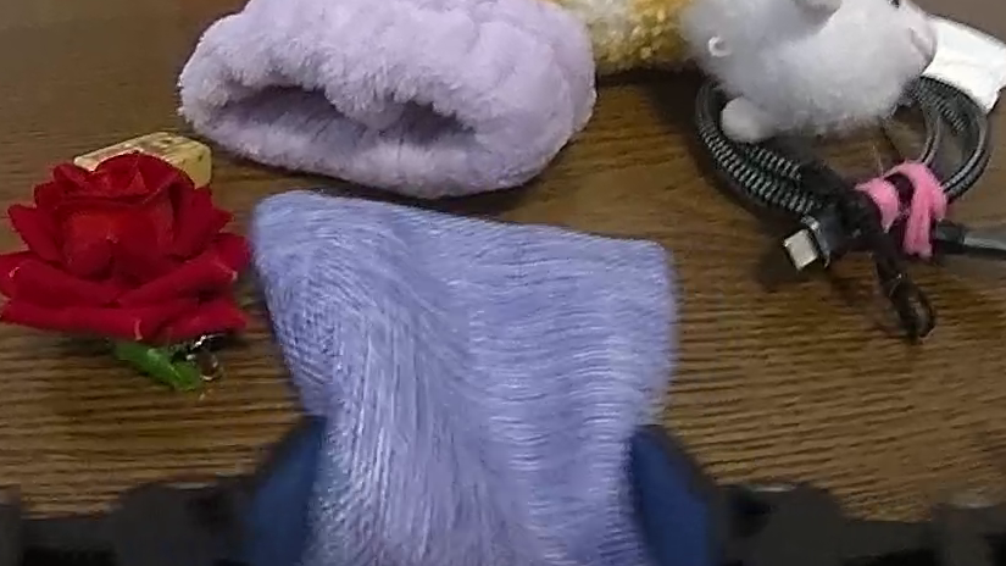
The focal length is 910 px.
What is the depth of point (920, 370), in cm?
19.2
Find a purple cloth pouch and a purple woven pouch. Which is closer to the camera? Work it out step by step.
Purple cloth pouch: at (390, 71), depth ≈ 20.0 cm
Purple woven pouch: at (478, 368), depth ≈ 17.1 cm
Compare the depths: 17.1 < 20.0
Closer: purple woven pouch
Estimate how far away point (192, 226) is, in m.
0.188
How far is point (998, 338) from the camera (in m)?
0.200
